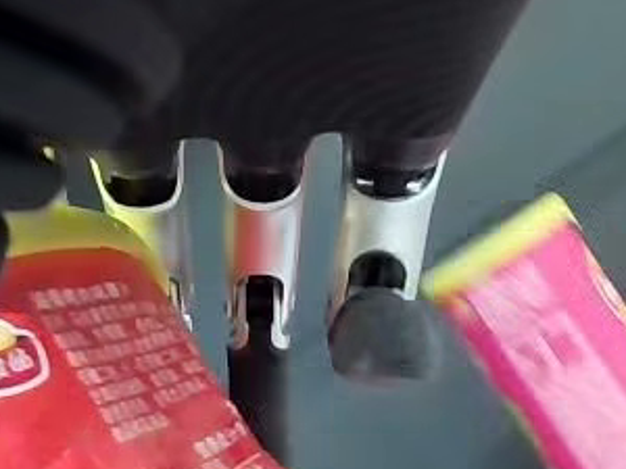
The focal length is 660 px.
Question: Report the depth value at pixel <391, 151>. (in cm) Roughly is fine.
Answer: 11 cm

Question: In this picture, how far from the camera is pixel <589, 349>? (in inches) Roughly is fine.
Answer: 11 in

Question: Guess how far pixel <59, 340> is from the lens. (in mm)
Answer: 99 mm

